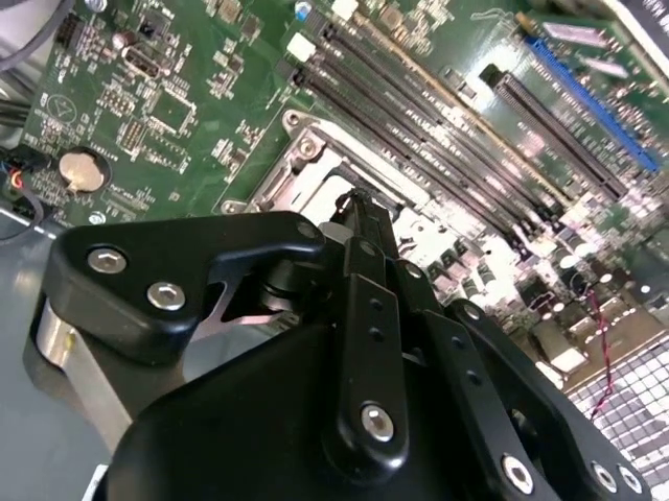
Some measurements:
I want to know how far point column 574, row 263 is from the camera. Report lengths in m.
0.221
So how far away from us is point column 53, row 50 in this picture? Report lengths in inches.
6.7
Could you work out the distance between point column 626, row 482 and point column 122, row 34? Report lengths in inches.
8.1
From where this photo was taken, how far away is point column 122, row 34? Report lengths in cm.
15.8
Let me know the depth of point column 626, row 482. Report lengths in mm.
81
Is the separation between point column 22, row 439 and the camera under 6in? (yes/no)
no
